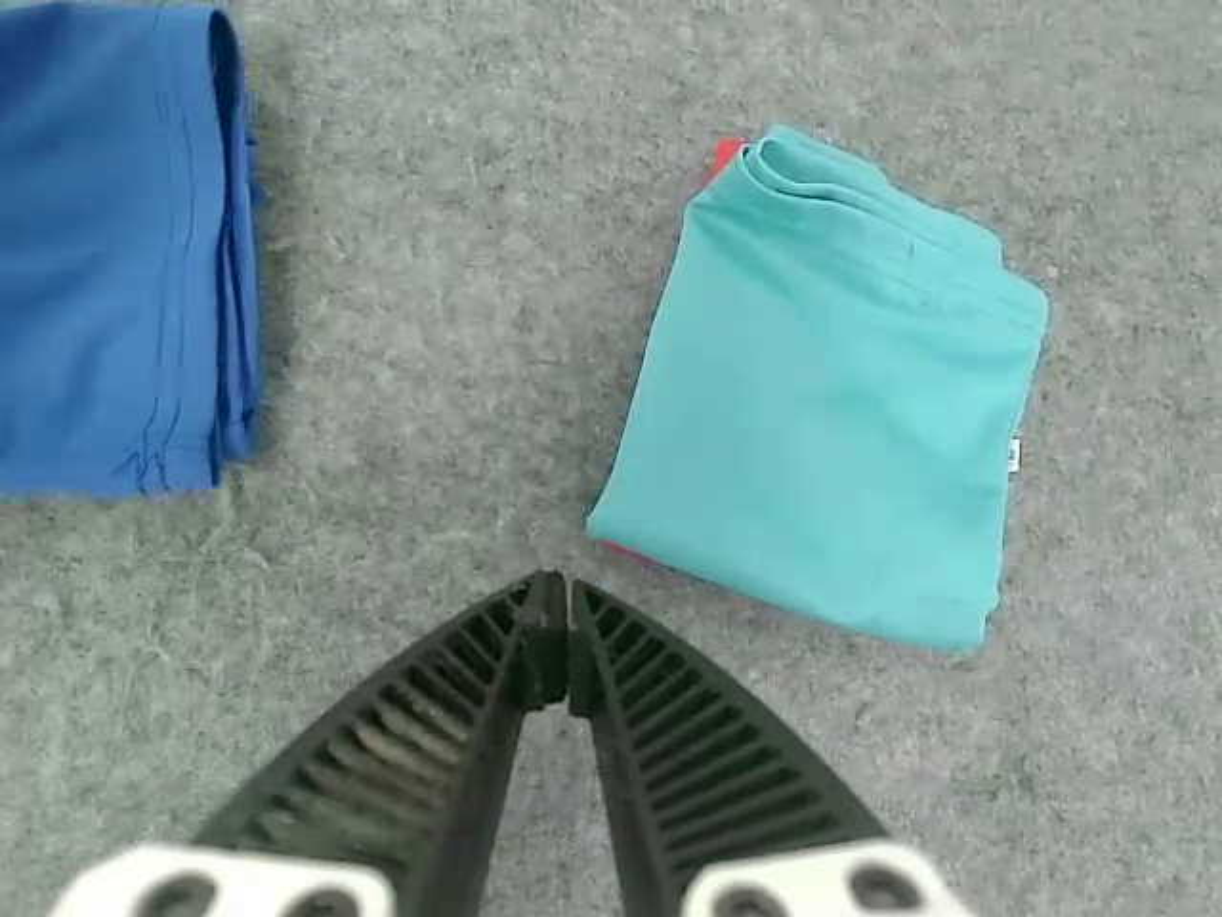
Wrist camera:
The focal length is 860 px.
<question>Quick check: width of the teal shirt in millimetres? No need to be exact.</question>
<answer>134mm</answer>
